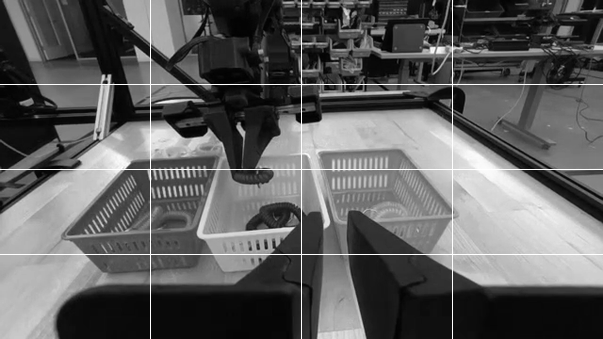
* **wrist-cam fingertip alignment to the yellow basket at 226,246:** left: 7.6 centimeters; down: 9.3 centimeters
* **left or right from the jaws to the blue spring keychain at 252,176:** left
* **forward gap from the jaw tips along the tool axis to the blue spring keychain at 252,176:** 19.5 centimeters
